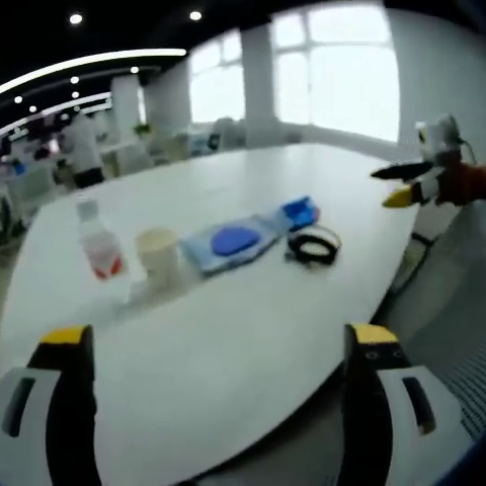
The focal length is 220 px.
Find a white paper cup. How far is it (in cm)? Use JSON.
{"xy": [157, 242], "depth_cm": 33.1}
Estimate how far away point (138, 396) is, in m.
0.189
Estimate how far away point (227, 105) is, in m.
3.489
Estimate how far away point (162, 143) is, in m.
2.872
